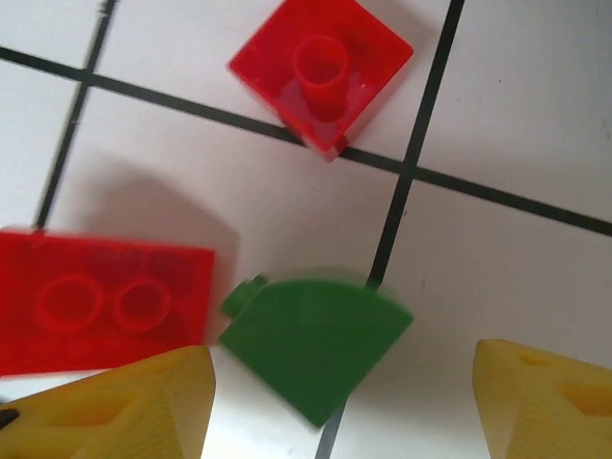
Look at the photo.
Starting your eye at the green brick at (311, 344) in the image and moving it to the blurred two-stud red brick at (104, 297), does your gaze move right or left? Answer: left
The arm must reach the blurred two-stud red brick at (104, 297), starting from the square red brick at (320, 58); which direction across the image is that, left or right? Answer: left
